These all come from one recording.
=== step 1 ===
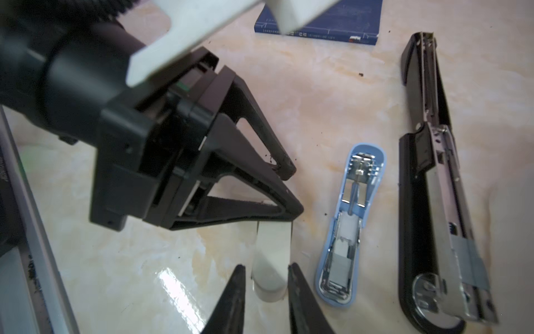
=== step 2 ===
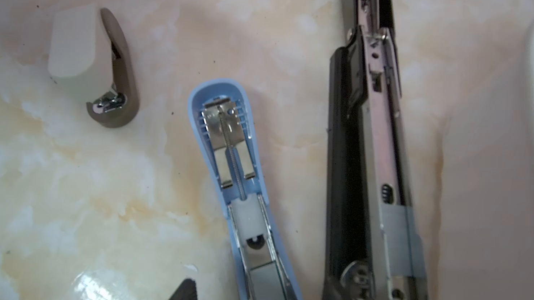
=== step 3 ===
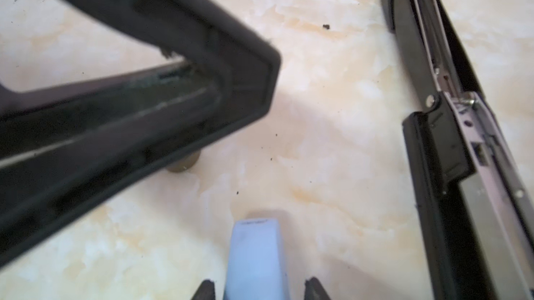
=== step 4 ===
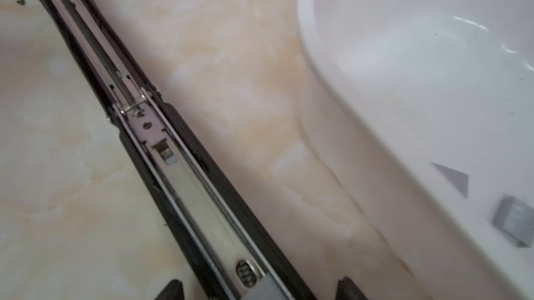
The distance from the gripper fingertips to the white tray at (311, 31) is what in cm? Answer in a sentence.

The gap from the gripper tips to the white tray at (311, 31) is around 9.0 cm.

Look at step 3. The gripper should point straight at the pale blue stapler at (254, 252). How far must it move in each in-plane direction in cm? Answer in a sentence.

In the wrist camera view, aligning the jaws with the pale blue stapler at (254, 252) takes a move of 0.0 cm to the left and 1.2 cm up.

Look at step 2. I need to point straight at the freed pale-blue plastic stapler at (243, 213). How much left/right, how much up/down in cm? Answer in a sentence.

Lining the jaws up with the freed pale-blue plastic stapler at (243, 213) requires a translation of 0.6 cm to the left and 1.1 cm up.

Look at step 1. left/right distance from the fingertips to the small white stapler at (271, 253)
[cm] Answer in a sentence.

The side offset from the fingertips to the small white stapler at (271, 253) works out to 0.5 cm to the right.

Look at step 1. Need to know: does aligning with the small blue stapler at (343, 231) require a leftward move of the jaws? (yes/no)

No

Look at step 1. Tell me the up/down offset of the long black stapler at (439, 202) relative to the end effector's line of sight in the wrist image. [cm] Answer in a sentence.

Aligning the fingers with the long black stapler at (439, 202), as seen in the wrist camera, takes a vertical move of 0.6 cm up.

